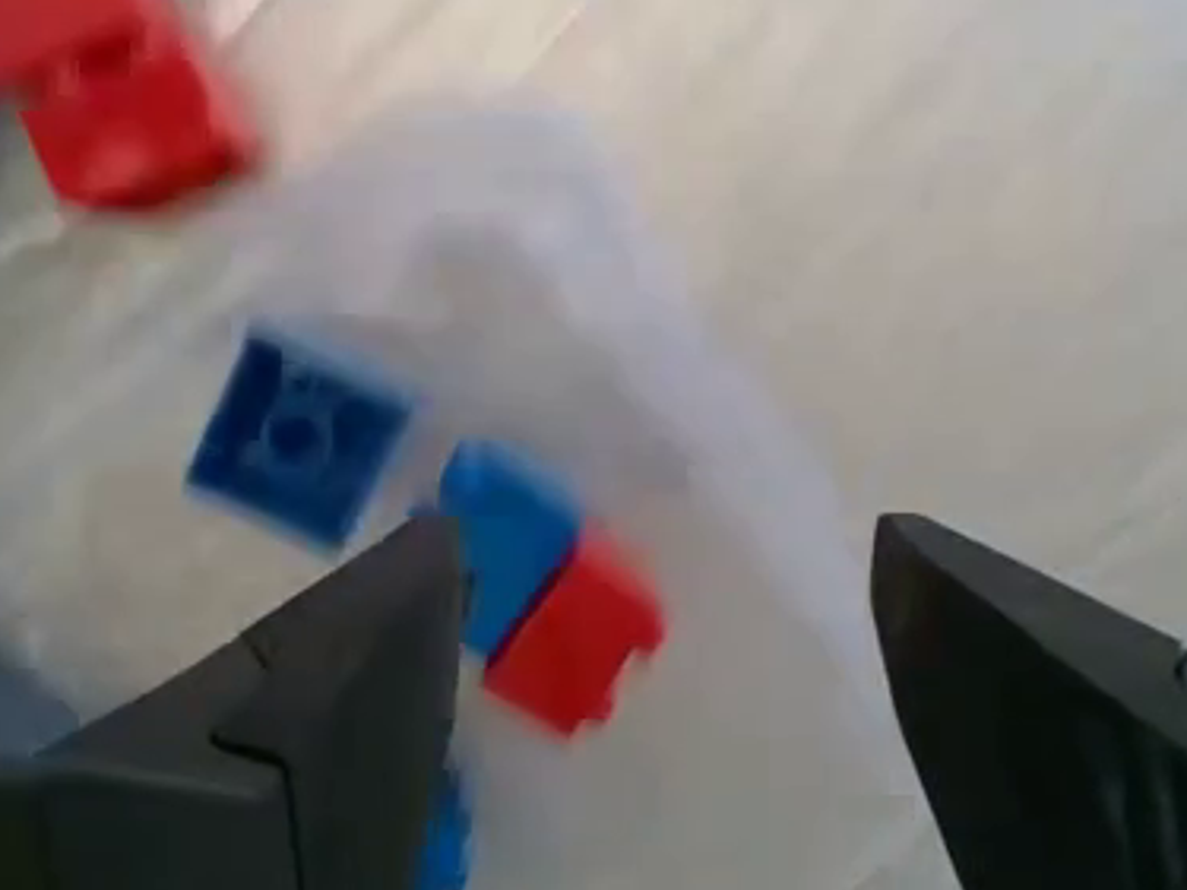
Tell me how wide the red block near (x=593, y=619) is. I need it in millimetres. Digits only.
20
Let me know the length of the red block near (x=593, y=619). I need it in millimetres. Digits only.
32
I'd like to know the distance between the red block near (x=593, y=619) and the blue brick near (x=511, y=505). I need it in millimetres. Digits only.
25
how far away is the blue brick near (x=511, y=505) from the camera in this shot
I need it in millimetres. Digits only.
181
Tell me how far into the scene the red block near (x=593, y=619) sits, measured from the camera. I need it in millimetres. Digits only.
183
